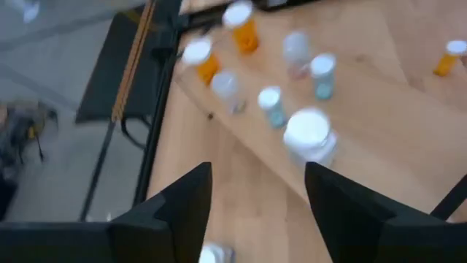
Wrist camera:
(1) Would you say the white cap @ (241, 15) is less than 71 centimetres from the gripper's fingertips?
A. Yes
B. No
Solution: A. Yes
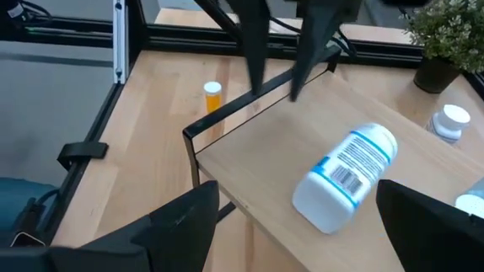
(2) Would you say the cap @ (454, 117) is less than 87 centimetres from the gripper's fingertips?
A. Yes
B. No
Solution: A. Yes
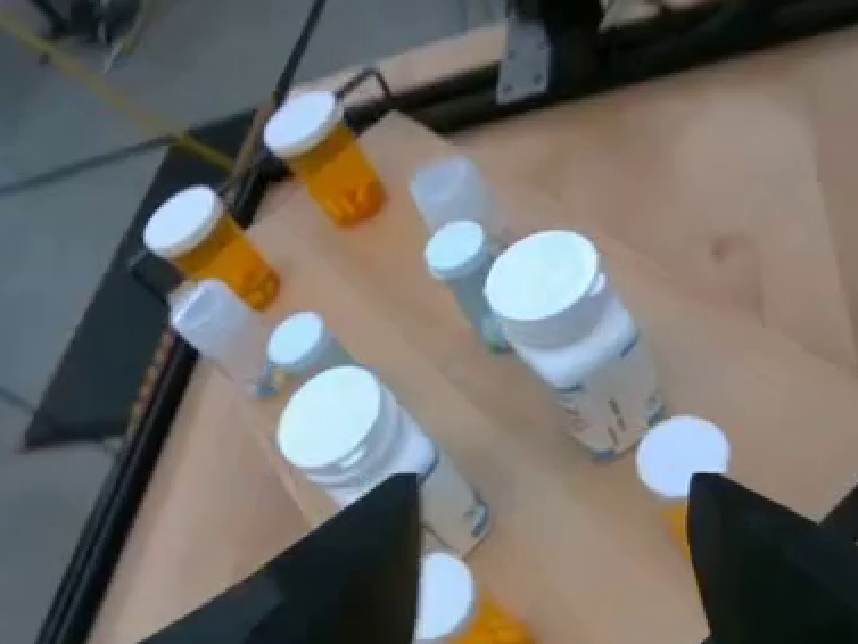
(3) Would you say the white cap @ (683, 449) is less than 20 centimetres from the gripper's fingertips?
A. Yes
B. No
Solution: A. Yes
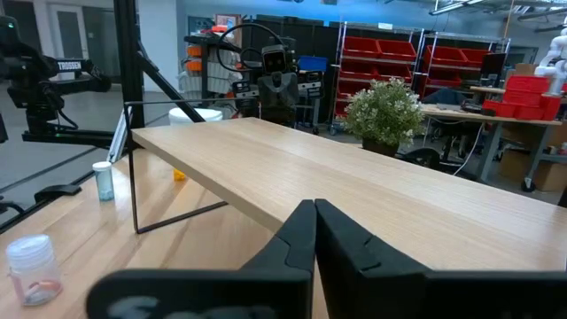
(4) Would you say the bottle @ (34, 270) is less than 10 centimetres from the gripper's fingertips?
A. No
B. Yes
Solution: A. No
